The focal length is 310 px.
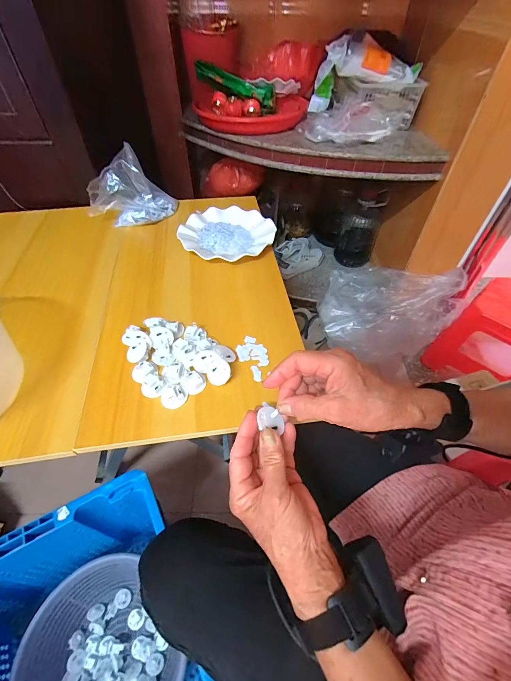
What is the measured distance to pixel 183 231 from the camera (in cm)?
62.4

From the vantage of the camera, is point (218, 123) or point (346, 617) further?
point (218, 123)

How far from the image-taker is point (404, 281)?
3.528 feet

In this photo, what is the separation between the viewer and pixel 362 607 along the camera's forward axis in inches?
10.38

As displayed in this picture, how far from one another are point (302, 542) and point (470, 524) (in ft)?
0.692

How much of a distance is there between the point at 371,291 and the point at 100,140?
119.5cm

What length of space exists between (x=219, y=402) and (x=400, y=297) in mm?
905

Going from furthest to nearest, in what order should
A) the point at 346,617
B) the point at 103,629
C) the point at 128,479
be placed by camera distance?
1. the point at 103,629
2. the point at 128,479
3. the point at 346,617

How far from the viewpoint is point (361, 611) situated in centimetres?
25.9

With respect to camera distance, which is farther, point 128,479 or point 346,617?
point 128,479

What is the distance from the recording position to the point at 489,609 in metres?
0.235

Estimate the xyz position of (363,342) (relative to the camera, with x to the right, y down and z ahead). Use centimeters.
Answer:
(35.9, 0.6, 103.6)

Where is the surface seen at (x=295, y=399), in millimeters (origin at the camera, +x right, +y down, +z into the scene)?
(40, 59, 309)

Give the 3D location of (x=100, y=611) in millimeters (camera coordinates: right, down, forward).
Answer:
(-324, 569, 653)

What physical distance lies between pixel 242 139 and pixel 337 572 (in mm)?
1062

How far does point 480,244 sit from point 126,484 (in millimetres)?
1210

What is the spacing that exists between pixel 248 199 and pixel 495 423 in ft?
2.258

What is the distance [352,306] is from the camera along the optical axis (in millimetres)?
1188

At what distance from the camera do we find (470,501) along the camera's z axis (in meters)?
0.378

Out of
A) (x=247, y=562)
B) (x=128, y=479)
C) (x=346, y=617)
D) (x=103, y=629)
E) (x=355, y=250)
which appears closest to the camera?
(x=346, y=617)

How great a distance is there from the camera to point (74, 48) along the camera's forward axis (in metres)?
0.989

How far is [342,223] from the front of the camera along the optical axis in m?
1.396

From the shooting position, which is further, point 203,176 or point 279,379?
point 203,176
